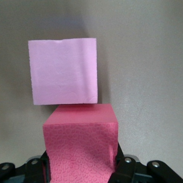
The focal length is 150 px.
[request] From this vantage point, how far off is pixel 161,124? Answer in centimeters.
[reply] Pixel 161,124 sits about 20.4 centimeters away.
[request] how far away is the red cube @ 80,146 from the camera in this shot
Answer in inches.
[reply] The depth is 4.6 inches.
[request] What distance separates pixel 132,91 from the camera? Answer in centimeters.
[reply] The camera is 19.8 centimeters from pixel 132,91.
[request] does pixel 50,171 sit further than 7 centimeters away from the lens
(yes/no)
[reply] Yes.
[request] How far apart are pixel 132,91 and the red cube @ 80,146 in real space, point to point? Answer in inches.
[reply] I'd say 4.4 inches.
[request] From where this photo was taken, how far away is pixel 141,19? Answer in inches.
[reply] 7.2 inches or so.
